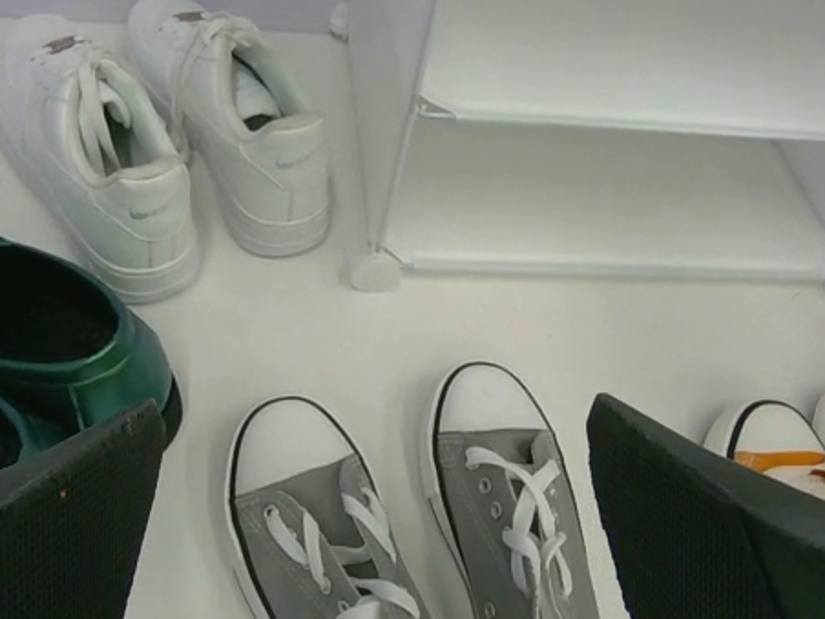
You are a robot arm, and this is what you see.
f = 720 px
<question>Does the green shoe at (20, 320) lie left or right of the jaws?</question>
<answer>left</answer>
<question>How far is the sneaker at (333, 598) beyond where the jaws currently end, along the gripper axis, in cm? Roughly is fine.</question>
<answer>4cm</answer>
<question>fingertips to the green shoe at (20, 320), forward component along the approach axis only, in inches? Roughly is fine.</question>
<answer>8in</answer>
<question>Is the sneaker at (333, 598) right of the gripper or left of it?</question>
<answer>left</answer>
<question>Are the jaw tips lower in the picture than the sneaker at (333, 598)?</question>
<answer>no</answer>
